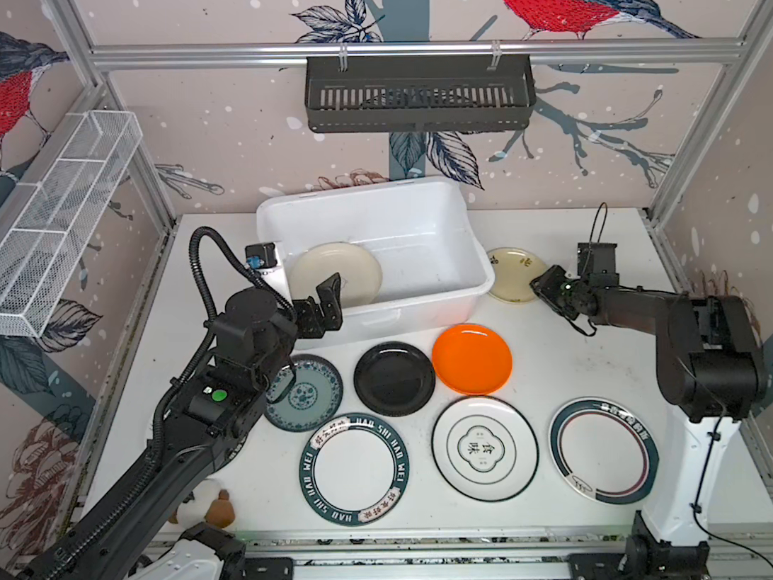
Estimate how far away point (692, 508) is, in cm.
61.9
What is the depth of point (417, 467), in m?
0.859
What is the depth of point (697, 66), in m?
1.000
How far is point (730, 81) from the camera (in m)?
0.996
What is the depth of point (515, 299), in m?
1.079
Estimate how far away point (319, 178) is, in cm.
122.7
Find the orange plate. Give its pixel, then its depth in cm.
(470, 357), 99.0 cm
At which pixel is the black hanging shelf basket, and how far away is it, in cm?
(343, 96), 96.7 cm
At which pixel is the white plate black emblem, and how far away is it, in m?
(484, 448), 0.871 m
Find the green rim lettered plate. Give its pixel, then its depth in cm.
(356, 469), 85.0 cm
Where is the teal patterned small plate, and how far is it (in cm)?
(316, 405), 93.3 cm
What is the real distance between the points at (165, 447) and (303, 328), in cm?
23.8
